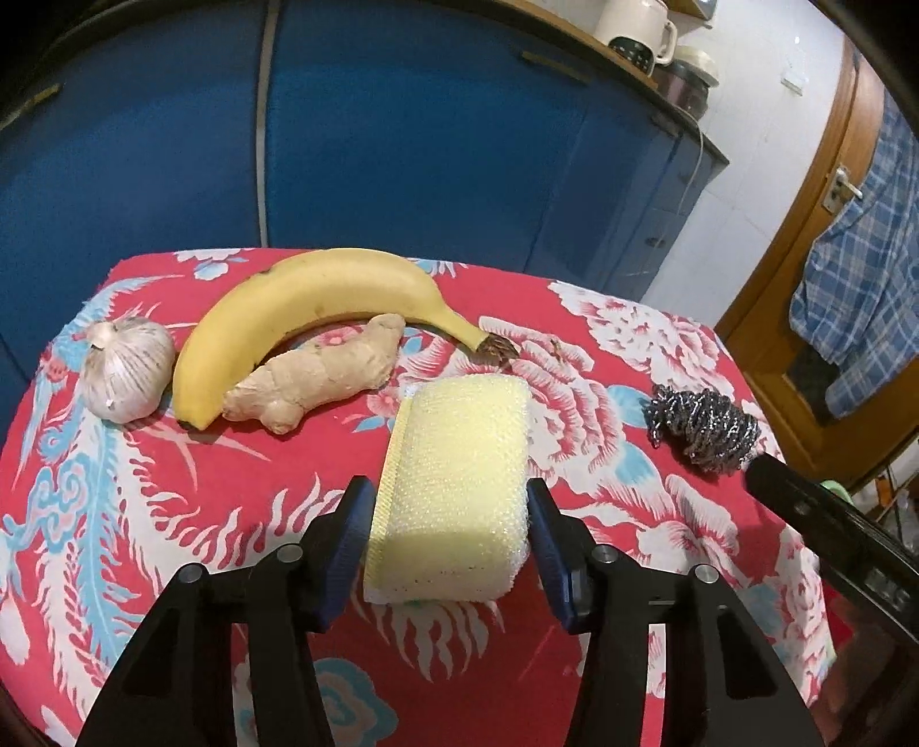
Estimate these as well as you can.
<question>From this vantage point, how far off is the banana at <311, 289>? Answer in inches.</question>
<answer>6 in</answer>
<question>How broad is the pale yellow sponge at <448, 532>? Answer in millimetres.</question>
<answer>50 mm</answer>
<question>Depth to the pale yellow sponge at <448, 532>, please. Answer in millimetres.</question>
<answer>102 mm</answer>
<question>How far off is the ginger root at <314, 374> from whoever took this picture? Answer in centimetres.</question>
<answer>13 cm</answer>
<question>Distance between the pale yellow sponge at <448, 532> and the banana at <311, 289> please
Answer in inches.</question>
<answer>5 in</answer>
